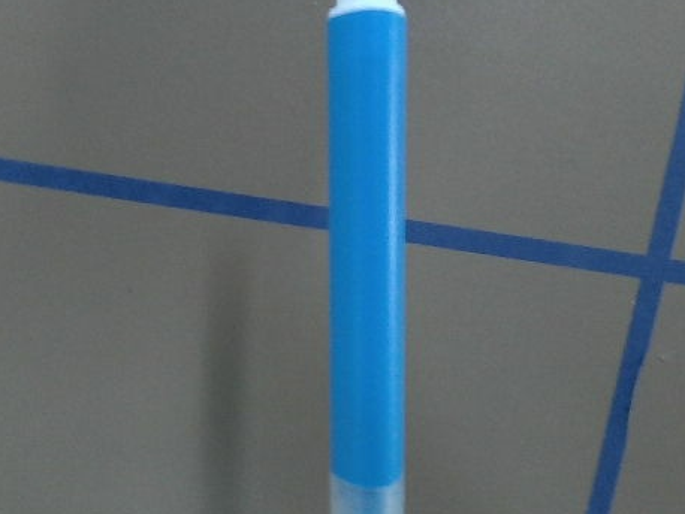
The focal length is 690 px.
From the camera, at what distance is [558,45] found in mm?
286

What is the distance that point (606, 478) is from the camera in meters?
0.31

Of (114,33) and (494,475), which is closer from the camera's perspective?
(114,33)

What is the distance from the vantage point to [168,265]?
297 mm

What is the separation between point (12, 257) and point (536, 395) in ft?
0.78

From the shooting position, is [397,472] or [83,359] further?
[83,359]

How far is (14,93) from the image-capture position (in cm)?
28.5

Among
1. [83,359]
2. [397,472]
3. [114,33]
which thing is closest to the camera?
[397,472]

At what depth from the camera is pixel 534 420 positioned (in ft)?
1.01

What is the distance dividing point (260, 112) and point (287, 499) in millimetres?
172

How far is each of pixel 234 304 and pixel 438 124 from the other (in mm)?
117

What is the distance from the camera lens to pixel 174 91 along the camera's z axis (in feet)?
0.94

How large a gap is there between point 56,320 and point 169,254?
0.06 m

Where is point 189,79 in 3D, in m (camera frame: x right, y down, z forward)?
(-0.065, -0.075, 0.286)

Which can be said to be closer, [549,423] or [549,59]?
[549,59]

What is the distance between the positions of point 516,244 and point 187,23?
0.549 feet

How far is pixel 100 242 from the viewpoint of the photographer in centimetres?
29.6

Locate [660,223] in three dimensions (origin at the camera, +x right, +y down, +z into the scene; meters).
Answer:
(0.133, -0.014, 0.297)

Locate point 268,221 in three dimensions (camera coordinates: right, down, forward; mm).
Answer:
(-32, -15, 295)

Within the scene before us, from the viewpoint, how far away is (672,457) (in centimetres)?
31.1

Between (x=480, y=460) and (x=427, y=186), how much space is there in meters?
0.12

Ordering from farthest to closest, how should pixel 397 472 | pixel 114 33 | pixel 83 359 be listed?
pixel 83 359 → pixel 114 33 → pixel 397 472

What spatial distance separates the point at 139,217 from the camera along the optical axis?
29.4cm
